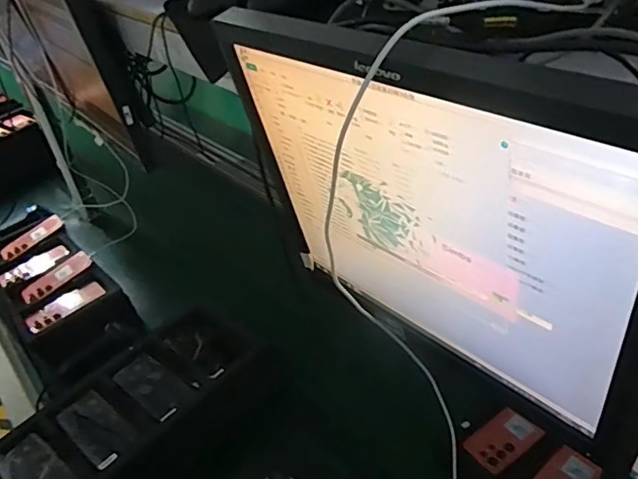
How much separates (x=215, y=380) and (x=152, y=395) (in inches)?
4.30

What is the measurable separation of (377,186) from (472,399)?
0.586m

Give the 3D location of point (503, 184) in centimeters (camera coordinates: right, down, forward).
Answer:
(10.9, -3.2, 30.1)

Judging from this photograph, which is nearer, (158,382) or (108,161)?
(158,382)

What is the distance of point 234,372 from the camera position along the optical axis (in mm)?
919

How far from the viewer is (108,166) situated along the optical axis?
1.596 metres

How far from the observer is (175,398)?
2.891 ft

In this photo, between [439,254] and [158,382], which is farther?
[158,382]

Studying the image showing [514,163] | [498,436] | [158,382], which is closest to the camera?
[514,163]

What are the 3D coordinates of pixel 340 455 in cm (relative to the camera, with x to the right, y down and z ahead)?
(4.1, 39.8, 92.0)

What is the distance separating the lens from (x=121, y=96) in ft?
2.796

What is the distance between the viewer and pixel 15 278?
129.7cm

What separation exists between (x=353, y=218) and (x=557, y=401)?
23.1 cm

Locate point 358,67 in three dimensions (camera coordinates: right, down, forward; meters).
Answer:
(0.025, -0.107, 0.329)

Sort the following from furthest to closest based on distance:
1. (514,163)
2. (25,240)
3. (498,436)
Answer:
(25,240) > (498,436) > (514,163)

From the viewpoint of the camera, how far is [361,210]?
450 millimetres

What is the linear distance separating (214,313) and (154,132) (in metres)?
0.333

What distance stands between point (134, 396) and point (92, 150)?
922 mm

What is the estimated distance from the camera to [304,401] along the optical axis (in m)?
0.941

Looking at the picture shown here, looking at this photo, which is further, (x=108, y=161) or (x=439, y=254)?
(x=108, y=161)

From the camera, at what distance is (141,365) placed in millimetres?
945

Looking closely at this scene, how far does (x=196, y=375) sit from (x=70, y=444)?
22.2 cm

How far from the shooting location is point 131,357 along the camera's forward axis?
96.0cm
